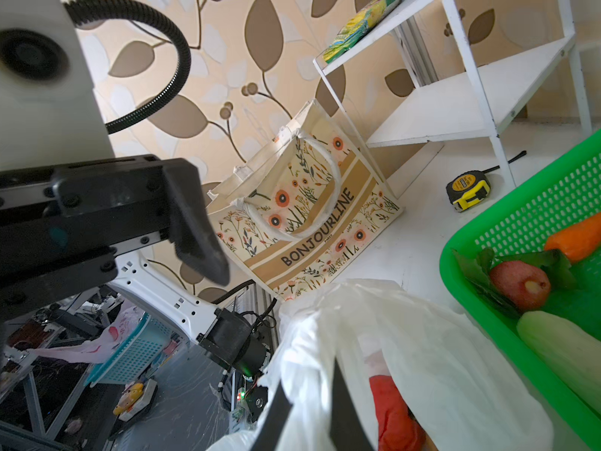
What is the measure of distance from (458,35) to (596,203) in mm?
264

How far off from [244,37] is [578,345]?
0.762 meters

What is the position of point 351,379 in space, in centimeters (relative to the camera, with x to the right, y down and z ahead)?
(1.6, 4.5, 8.0)

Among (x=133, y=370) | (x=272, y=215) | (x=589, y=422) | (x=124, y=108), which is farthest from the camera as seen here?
(x=133, y=370)

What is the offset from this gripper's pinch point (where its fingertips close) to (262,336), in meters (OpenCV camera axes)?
(-0.088, 0.191, 0.495)

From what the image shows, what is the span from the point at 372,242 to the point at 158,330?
28.75 inches

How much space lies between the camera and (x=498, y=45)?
1.654 feet

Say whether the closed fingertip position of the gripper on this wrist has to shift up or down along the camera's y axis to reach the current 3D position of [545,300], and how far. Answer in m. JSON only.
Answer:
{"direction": "down", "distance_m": 0.034}

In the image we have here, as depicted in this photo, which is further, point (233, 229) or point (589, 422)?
point (233, 229)

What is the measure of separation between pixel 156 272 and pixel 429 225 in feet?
1.713

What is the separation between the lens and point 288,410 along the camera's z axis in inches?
3.06

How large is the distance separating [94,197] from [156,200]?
0.033 meters

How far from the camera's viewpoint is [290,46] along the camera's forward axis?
2.079 feet

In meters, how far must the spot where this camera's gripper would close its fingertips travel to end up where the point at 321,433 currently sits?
0.035

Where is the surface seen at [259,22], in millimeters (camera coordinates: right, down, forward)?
(-98, -461, 604)

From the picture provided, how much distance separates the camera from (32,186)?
128 millimetres

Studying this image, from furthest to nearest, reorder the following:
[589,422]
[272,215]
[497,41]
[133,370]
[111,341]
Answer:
[111,341], [133,370], [497,41], [272,215], [589,422]

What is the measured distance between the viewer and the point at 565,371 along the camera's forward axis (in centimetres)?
21.5

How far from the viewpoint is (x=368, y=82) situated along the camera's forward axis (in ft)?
2.294

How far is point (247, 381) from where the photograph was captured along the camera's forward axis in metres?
0.508

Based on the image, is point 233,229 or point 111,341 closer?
point 233,229

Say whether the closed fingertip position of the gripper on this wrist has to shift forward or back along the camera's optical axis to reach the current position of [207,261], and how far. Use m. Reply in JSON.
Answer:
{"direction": "forward", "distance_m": 0.060}

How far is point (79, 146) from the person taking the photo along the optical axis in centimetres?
13.7

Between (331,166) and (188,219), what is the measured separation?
355 millimetres

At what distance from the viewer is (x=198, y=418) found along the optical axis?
1.822 ft

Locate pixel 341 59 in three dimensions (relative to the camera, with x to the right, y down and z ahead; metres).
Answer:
(0.074, -0.278, 0.441)

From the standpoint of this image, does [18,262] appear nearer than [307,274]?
Yes
